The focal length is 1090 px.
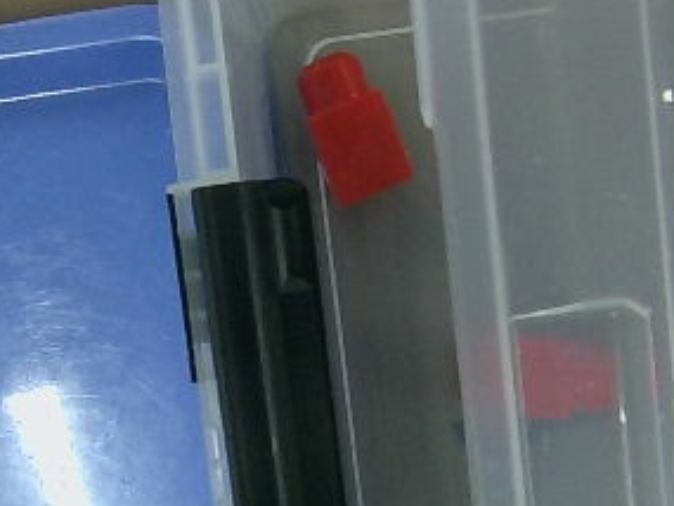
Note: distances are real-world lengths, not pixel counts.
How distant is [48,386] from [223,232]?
0.202 metres

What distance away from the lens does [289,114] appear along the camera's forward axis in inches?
18.16

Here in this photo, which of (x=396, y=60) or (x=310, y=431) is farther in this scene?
(x=396, y=60)

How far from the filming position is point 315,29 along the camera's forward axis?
464mm

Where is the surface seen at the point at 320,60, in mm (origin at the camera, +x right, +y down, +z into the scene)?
(-7, -76, 442)

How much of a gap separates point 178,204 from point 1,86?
0.182 meters

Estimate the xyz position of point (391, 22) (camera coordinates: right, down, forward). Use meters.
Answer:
(0.022, -0.095, 0.465)

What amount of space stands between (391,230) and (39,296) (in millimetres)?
153

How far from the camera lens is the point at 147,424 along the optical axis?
1.523 ft

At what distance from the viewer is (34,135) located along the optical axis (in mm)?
460

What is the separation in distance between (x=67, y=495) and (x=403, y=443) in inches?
5.82

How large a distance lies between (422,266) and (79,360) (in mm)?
152

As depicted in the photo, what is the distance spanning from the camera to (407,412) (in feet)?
1.538

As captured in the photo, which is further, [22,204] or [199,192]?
[22,204]

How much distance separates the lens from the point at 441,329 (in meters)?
0.470

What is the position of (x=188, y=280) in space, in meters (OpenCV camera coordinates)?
(-0.042, 0.008, 0.306)

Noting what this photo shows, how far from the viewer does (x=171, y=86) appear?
308mm

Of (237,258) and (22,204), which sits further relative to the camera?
(22,204)

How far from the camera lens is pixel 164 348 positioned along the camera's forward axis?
18.27 inches

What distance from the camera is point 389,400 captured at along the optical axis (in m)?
0.468

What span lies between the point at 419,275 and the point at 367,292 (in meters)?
0.023
